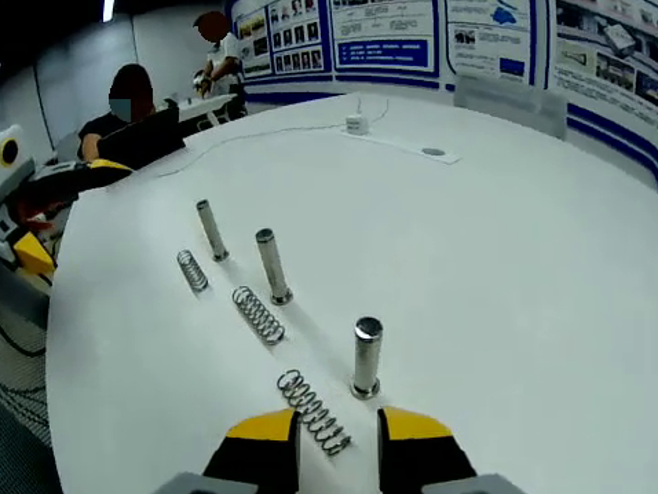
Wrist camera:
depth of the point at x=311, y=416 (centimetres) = 14
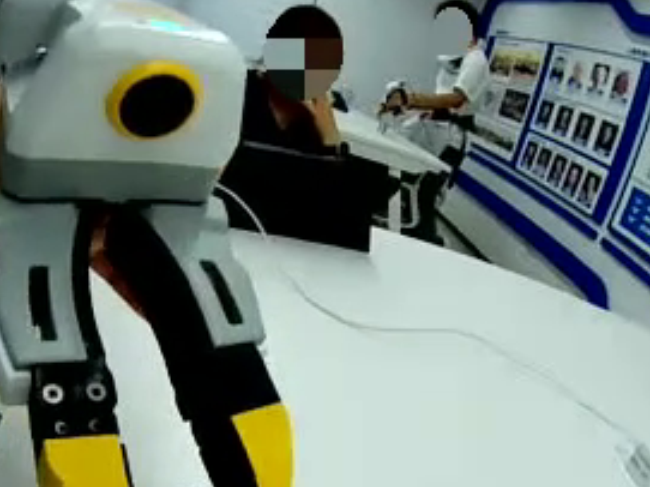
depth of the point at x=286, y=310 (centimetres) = 49
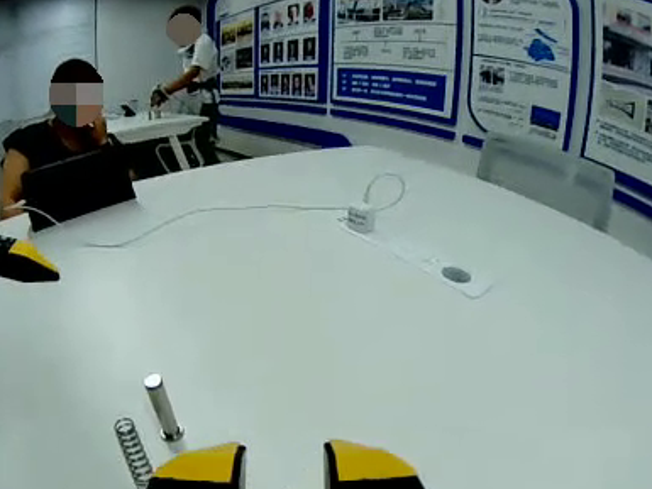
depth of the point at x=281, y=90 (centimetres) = 334
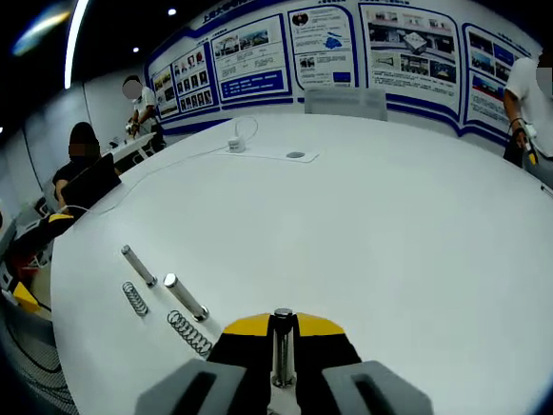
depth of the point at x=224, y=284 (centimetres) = 19
